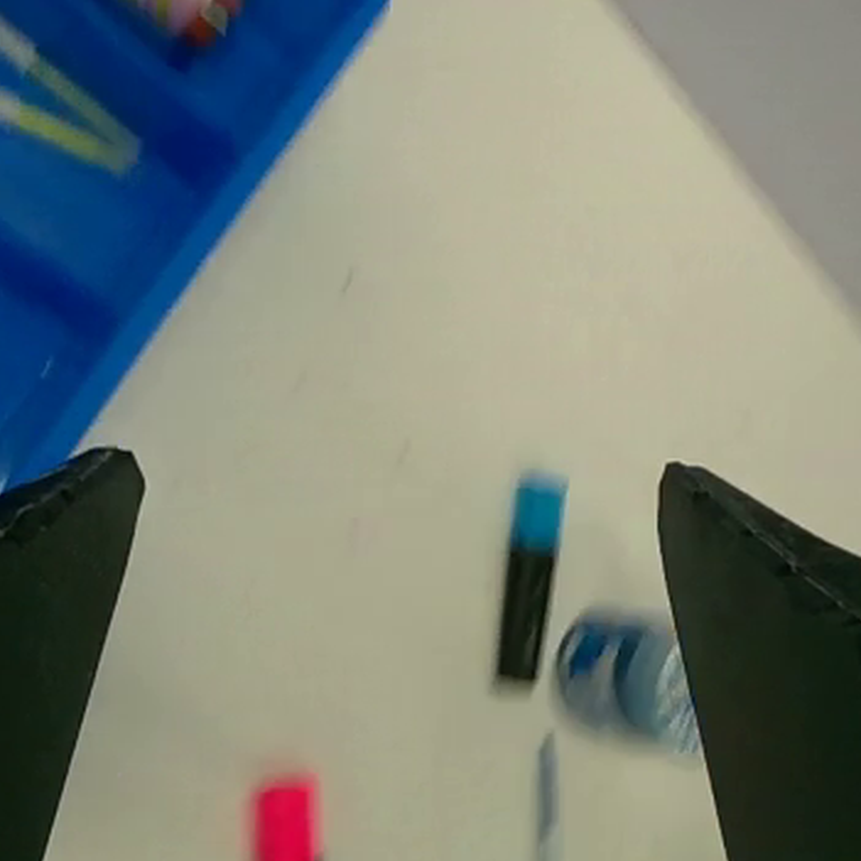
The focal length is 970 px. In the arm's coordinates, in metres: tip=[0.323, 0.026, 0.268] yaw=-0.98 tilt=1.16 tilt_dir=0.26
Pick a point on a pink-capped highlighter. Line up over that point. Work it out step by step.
Pink-capped highlighter: pixel (288, 800)
Where the gripper would land: (5, 507)
Error right in the picture ≈ 0.116 m
Error up in the picture ≈ -0.118 m
Picture right, in the arm's axes = (cos(yaw), sin(yaw)) = (cos(-0.98), sin(-0.98)) = (0.557, -0.830)
Picture up, in the arm's axes = (-sin(yaw), cos(yaw)) = (0.830, 0.557)
Move = error right × picture right + error up × picture up = 0.116 × (0.557, -0.830) + (-0.118) × (0.830, 0.557) = (-0.033, -0.162) m
Goal = tip + move = (0.323, 0.026) + (-0.033, -0.162) = (0.290, -0.136) m
Distance to move = √((-0.033)² + (-0.162)²) = 0.165 m
Lined up before the move (within 0.02 m)? 0.165 ≥ 0.02, so no
